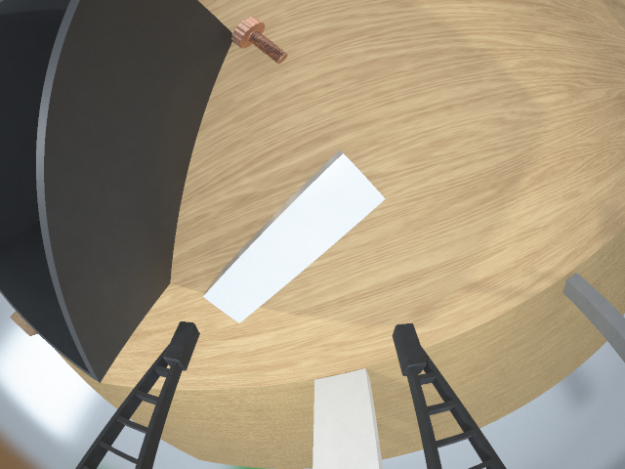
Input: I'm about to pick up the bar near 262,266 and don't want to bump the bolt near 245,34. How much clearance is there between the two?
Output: around 6.0 cm
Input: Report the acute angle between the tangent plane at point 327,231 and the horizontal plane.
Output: around 0 deg
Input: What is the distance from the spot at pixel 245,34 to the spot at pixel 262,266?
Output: around 13.3 cm
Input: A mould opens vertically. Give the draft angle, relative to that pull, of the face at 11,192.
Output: around 0 deg
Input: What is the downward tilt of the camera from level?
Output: around 65 deg
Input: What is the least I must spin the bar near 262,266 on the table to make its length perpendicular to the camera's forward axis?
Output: around 45 deg
